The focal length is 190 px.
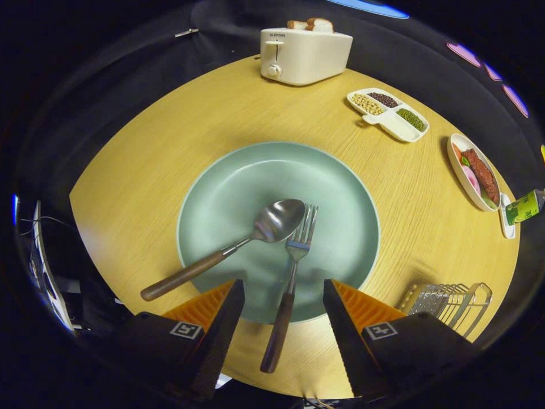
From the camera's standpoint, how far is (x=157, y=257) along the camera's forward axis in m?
0.18

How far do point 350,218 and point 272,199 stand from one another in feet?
0.28

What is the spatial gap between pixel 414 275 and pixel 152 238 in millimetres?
319

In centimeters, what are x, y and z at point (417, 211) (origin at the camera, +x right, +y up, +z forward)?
(18.9, -0.8, 19.0)

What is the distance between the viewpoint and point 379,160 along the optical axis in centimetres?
22.5

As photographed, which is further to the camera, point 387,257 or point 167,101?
point 167,101

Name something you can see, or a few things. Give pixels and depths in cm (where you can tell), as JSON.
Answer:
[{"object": "wire cutlery holder", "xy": [451, 301]}, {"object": "small green bottle", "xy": [527, 205]}, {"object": "spoon", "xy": [279, 220], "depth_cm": 17.6}, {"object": "pale green plate", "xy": [239, 182], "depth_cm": 20.3}, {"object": "round wooden table", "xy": [159, 147], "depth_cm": 24.8}, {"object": "fork", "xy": [298, 245], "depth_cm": 17.4}]

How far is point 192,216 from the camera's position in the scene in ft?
0.59

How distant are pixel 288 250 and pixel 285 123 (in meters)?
0.21

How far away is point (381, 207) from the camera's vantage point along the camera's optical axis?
7.70 inches

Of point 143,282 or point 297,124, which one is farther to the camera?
point 297,124

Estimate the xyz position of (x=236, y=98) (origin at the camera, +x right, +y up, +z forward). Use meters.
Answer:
(-0.074, 0.233, 0.299)

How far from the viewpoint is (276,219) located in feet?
0.58

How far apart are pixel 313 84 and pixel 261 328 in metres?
0.49

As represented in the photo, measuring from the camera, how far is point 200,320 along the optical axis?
3.10 inches

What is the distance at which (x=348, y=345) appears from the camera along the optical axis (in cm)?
6.4

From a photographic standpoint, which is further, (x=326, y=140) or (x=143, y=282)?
(x=326, y=140)

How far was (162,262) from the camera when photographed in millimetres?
177
